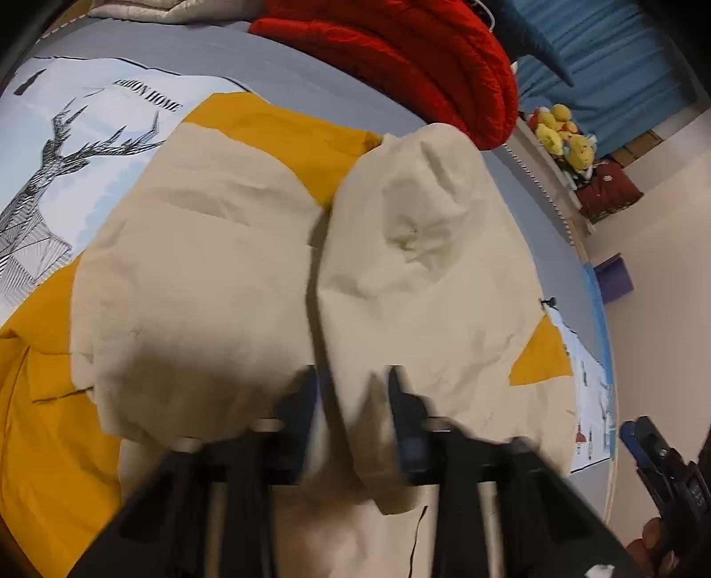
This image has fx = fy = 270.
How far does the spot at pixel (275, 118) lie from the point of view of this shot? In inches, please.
7.0 inches.
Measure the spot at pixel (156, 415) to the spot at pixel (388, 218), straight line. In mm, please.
164 millimetres.
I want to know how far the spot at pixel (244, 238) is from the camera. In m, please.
0.139 metres.
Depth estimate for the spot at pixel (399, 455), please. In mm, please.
72 millimetres.
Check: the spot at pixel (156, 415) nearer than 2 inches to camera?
No.
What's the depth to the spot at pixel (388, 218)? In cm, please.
15.4 centimetres.
